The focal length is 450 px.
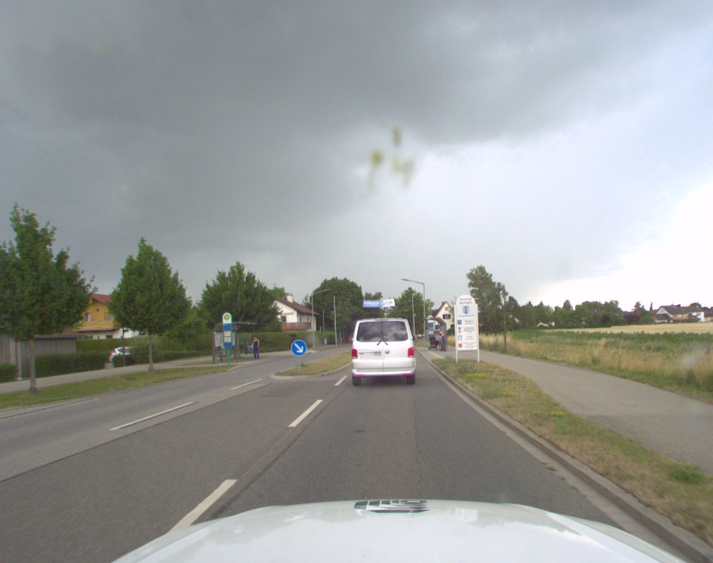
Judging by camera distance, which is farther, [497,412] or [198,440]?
[497,412]

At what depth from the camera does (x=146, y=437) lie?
6887 millimetres

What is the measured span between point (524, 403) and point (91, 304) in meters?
16.2

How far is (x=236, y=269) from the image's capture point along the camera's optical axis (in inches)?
1346

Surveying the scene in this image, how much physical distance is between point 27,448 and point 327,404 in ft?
16.7

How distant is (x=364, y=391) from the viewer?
1158cm

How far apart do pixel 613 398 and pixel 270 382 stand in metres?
10.0

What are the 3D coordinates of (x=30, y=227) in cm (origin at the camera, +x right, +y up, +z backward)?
(-1150, 179, -1692)

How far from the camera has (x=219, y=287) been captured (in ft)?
108

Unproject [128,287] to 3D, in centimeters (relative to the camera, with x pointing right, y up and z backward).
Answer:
(-1120, -39, -2302)

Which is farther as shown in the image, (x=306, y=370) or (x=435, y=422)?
(x=306, y=370)

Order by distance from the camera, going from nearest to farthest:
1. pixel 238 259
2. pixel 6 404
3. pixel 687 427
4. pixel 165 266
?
pixel 687 427, pixel 6 404, pixel 165 266, pixel 238 259

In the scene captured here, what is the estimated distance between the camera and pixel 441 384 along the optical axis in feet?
40.8

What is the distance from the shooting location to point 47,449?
6507mm

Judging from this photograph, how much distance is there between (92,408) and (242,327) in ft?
72.5

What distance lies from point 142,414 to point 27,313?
29.8ft

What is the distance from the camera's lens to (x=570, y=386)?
34.2ft

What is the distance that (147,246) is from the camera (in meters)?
24.0

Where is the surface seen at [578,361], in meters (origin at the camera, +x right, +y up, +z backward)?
(8.79, -3.13, -16.78)

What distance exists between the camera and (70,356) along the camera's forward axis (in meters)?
25.9

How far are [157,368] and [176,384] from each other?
1229 centimetres

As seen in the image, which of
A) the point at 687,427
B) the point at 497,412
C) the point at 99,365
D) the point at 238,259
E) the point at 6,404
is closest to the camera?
the point at 687,427
